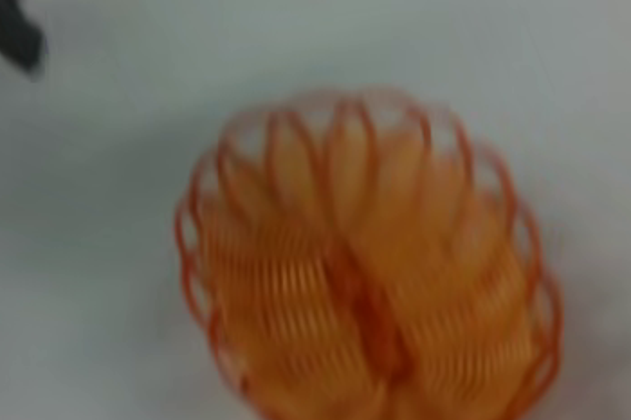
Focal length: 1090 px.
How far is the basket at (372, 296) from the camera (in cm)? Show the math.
Real size ≈ 14.6 cm
Edges: (207, 335), (535, 222)
Size in the image = √((535 - 207)² + (335 - 222)²) = 347 px
Distance from the camera = focal length × real size / size in the image = 1090 × 14.6 / 347 = 45.9 cm
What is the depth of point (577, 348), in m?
0.42
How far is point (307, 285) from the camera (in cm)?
45.4
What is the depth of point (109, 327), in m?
0.47
